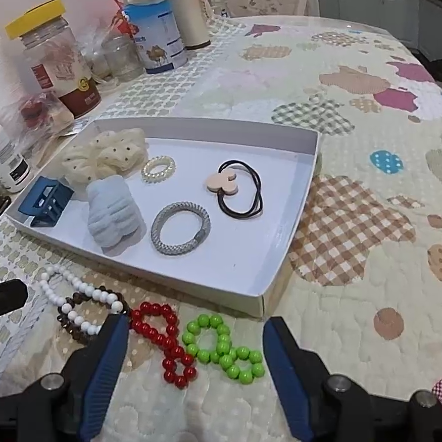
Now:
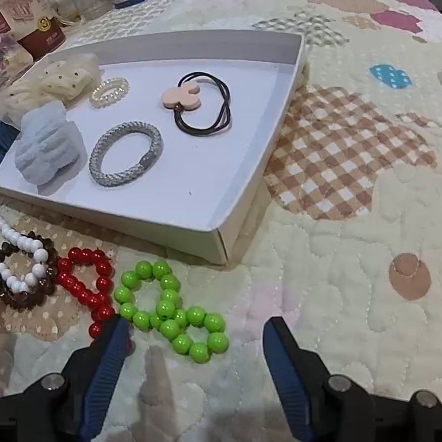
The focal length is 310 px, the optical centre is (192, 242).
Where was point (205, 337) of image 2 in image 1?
[249, 366]
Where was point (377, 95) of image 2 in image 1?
[374, 181]
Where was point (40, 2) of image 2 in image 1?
[80, 62]
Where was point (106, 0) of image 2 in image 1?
[138, 63]
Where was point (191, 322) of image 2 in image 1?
[239, 356]
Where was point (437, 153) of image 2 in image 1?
[417, 230]
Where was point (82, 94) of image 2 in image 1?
[133, 167]
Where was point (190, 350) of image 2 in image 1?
[239, 376]
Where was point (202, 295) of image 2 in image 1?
[245, 338]
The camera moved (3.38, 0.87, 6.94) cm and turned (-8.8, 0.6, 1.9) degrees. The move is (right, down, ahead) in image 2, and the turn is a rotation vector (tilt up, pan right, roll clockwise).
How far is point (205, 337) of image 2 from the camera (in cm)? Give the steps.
Match in image 1: (249, 366)
Lens distortion: too large to triangulate
Depth ≈ 14.5 cm
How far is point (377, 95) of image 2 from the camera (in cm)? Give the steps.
Match in image 1: (374, 181)
Lens distortion: too large to triangulate
Depth ≈ 19.8 cm
